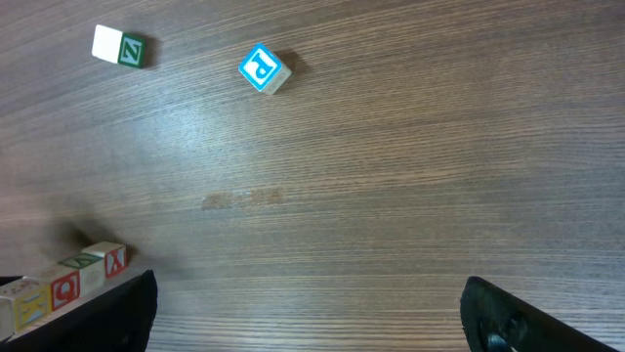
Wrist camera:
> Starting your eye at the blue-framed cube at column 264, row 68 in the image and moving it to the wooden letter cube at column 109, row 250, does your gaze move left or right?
Left
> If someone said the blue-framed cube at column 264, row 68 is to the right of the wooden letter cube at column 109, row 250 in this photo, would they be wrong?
No
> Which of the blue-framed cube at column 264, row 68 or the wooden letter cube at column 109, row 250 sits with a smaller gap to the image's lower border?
The wooden letter cube
